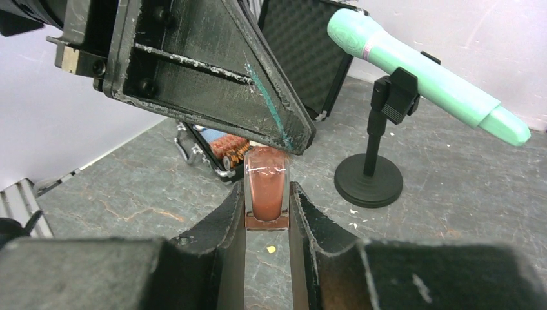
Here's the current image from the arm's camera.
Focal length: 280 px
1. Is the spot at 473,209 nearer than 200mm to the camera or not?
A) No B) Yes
A
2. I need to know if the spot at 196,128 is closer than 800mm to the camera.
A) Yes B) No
A
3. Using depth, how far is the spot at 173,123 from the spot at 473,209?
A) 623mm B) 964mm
A
